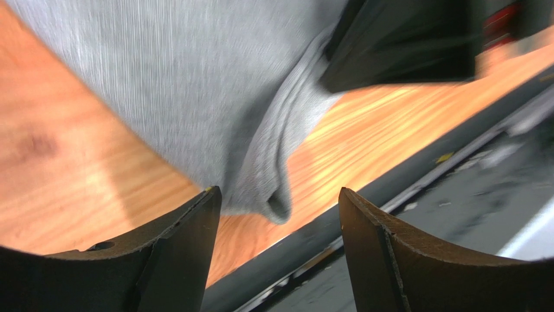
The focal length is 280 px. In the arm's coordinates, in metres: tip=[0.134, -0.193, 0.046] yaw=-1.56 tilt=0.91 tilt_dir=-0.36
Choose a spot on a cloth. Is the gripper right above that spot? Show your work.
Cloth: at (202, 68)
Going straight down, the gripper lands at: (271, 191)
Gap right in the image: about -0.035 m
Gap up in the image: about 0.069 m
Image right, in the arm's axes = (cos(yaw), sin(yaw)) = (cos(-1.56), sin(-1.56)) = (0.011, -1.000)
Image up, in the arm's axes = (-sin(yaw), cos(yaw)) = (1.000, 0.011)
Move = gap right * image right + gap up * image up = -0.035 * (0.011, -1.000) + 0.069 * (1.000, 0.011) = (0.069, 0.036) m
New position = tip + move = (0.134, -0.193) + (0.069, 0.036) = (0.203, -0.157) m
Length of the move = sqrt(0.069^2 + 0.036^2) = 0.078 m
Lined up (within 0.02 m)? 0.078 >= 0.02, so no
